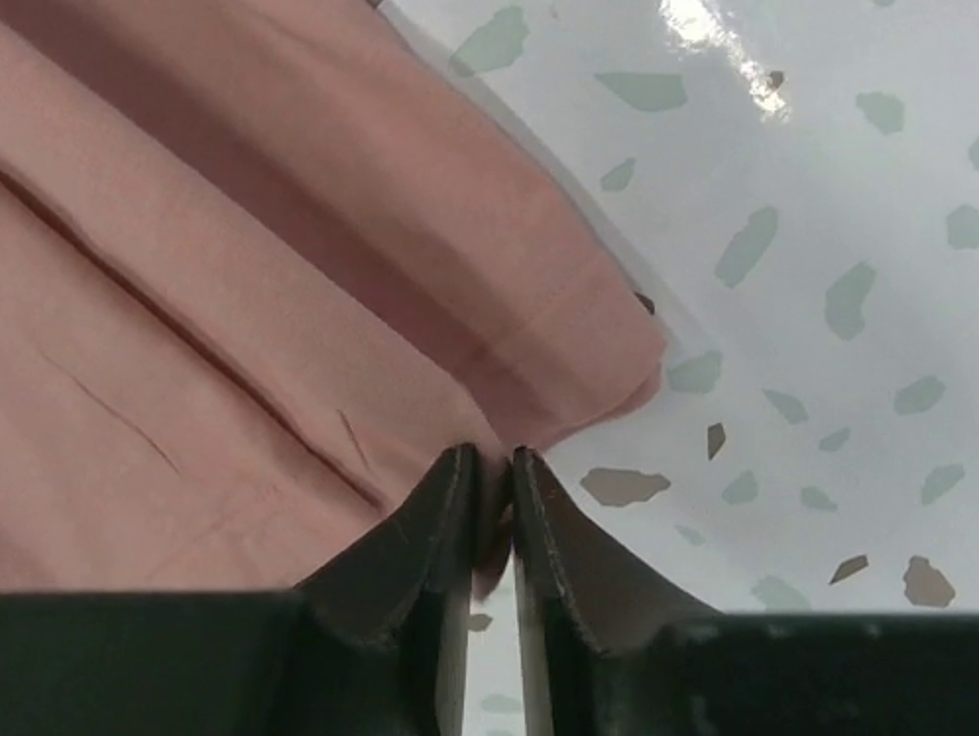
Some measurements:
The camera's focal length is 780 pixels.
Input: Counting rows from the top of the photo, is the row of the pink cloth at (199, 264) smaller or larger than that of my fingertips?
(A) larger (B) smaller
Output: B
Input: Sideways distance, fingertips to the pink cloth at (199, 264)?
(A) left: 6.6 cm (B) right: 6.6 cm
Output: A
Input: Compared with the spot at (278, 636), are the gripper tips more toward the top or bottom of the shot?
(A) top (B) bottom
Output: A
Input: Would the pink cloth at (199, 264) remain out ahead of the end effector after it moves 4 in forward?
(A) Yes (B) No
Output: B
